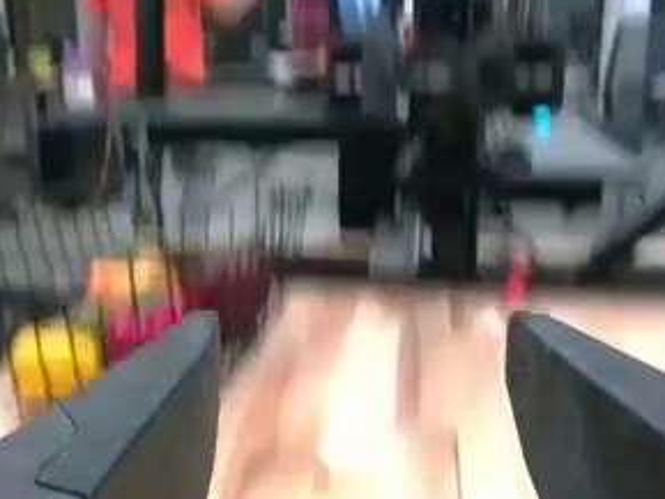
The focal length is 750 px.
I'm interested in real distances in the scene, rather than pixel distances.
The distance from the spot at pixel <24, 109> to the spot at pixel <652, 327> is 444.2 cm.
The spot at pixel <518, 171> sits 107.9 cm from the camera.
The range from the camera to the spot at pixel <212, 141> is 114.2 cm.
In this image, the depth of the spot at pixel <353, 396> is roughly 54.7 cm.
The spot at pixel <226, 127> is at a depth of 112.9 cm.
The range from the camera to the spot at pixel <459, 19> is 59.7 cm.
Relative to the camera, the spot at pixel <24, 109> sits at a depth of 443.2 cm.
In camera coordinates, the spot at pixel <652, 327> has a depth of 66.9 cm.
